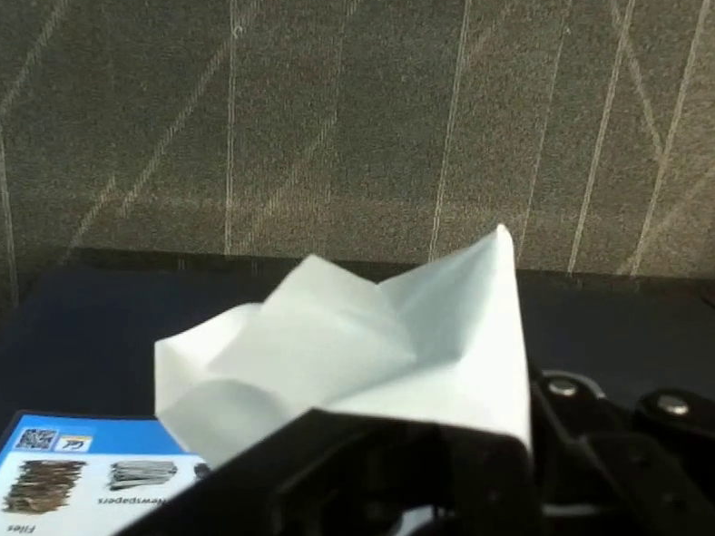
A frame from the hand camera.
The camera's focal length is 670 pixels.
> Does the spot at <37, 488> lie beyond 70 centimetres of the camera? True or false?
False.
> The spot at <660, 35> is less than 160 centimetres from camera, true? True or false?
True.
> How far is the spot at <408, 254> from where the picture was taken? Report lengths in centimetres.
103.0 centimetres.
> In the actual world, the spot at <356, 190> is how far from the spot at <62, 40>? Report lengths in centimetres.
44.0 centimetres.
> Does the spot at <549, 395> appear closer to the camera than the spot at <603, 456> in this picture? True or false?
False.
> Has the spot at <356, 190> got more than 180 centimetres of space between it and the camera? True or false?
False.
